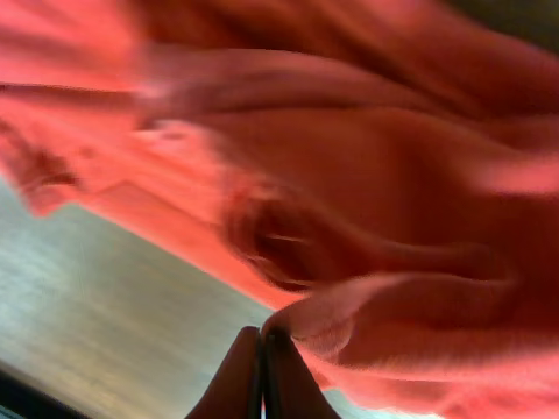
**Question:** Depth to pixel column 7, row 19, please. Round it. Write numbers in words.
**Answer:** twelve centimetres

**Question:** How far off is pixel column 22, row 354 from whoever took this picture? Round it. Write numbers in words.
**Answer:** twenty-nine centimetres

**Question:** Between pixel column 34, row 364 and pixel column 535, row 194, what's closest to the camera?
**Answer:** pixel column 535, row 194

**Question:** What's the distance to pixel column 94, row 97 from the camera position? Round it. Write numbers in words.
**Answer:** fifteen centimetres

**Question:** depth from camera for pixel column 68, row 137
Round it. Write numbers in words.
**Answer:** seventeen centimetres

